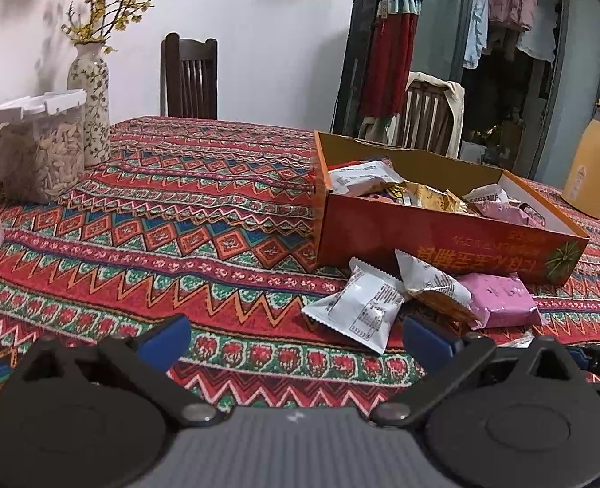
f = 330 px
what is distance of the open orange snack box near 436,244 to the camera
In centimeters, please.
Depth: 27.8 cm.
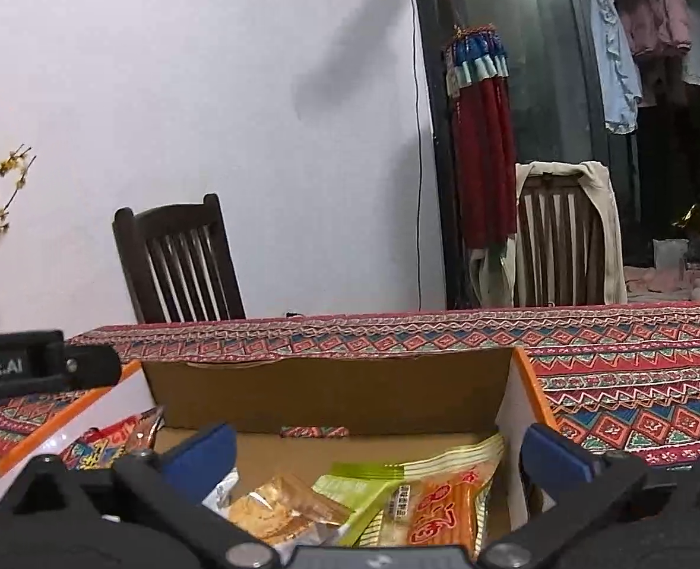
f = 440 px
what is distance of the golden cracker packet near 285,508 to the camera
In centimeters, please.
Depth: 21.0 cm.
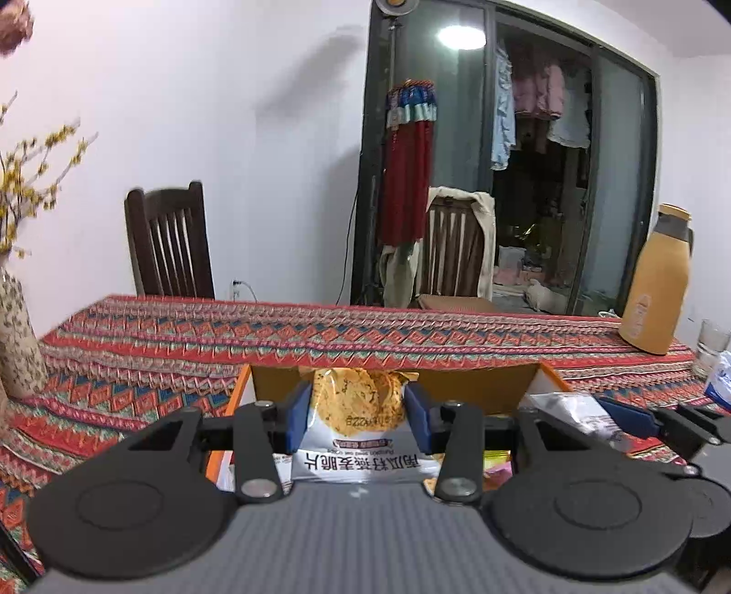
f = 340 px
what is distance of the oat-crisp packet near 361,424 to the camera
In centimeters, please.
Depth: 13.3 cm.
